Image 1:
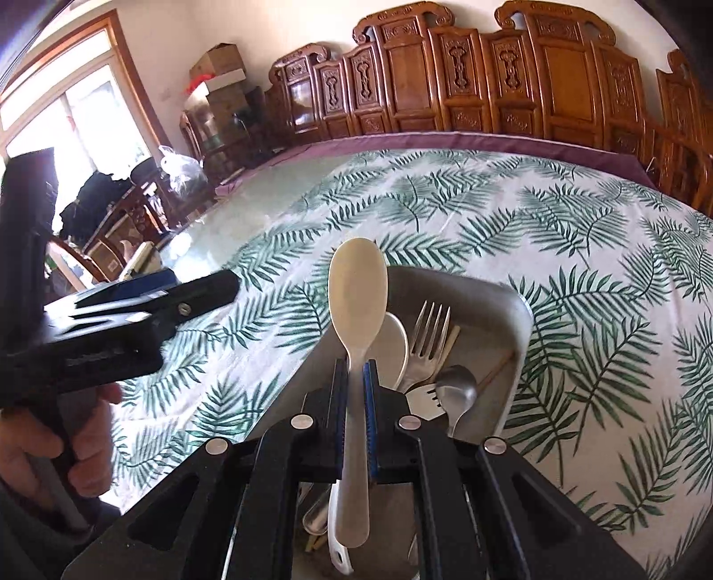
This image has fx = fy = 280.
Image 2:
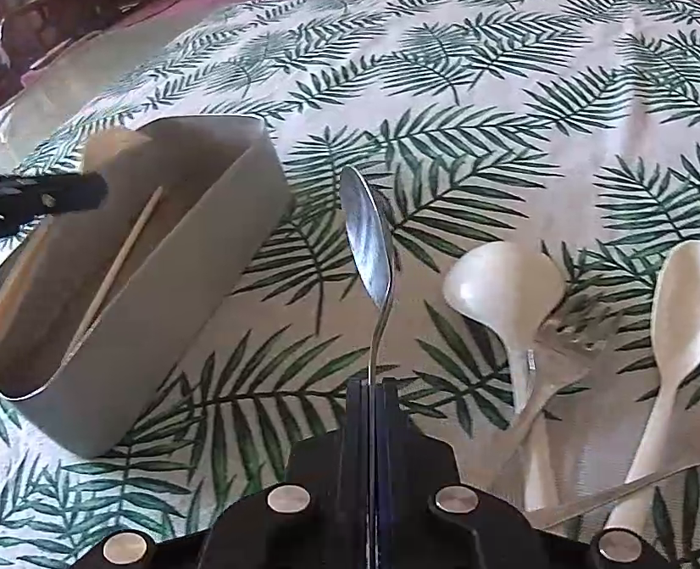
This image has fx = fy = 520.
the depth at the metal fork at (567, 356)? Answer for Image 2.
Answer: 7.6 inches
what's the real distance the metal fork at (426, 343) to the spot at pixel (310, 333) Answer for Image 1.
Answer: 4.5 inches
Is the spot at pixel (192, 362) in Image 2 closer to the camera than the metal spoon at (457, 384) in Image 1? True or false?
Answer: False
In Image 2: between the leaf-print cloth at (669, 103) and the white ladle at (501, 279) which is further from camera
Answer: The leaf-print cloth
